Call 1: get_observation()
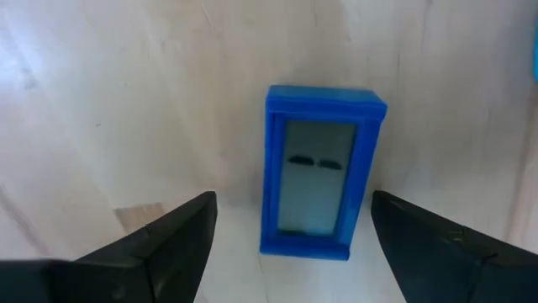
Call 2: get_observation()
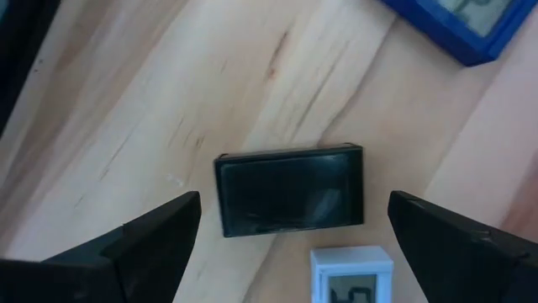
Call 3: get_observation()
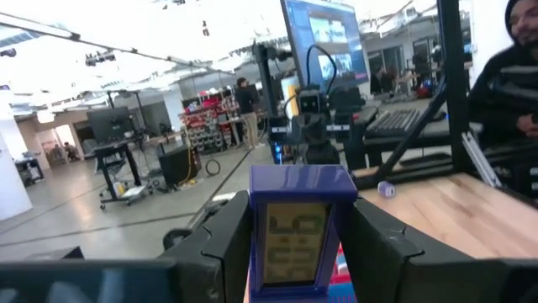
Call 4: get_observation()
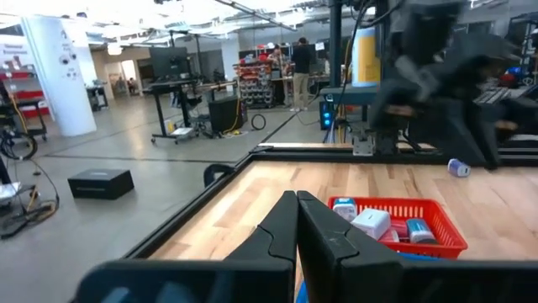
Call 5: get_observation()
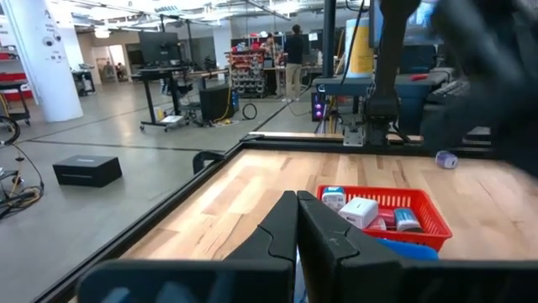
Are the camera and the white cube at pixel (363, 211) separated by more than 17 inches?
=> no
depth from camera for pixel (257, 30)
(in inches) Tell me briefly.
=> 192.5 inches.
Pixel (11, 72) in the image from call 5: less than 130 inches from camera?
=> no
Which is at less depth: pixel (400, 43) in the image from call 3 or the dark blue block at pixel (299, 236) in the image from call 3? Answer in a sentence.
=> That would be the dark blue block at pixel (299, 236) in the image from call 3.
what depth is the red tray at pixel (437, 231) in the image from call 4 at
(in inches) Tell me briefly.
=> 14.0 inches, roughly.
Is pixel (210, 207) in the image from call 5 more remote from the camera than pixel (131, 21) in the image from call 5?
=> no
